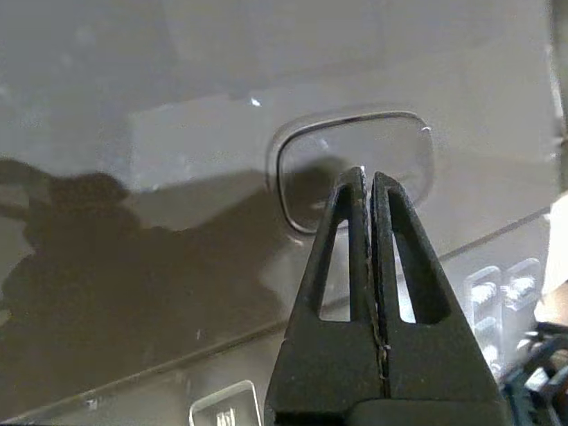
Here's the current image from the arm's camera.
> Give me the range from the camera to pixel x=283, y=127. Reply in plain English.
Its depth is about 15.3 centimetres.
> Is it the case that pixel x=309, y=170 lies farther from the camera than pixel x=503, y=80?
no
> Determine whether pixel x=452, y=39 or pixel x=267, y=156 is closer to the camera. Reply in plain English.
Looks like pixel x=267, y=156.
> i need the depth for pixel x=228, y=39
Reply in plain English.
Around 14.5 centimetres.
